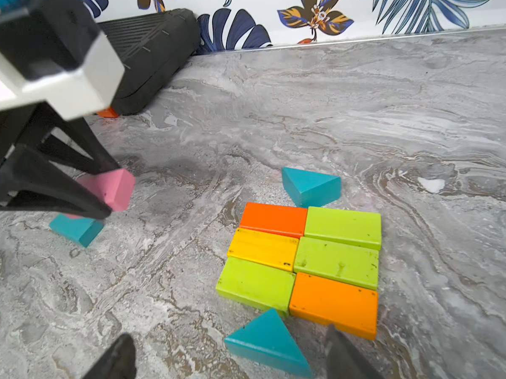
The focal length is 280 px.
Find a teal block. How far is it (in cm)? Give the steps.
Pixel: (313, 189)
Endpoints: (307, 207), (313, 172)
Apparent size = √((313 - 307)² + (207 - 172)²) = 36 px
Physical size ≈ 3.2 cm
Depth = focal length · physical size / apparent size = 280 · 3.2 / 36 = 24.9 cm
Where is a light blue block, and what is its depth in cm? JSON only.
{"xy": [80, 229], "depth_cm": 31.4}
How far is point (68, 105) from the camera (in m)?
0.149
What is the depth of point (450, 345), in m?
0.185
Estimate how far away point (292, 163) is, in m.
0.331
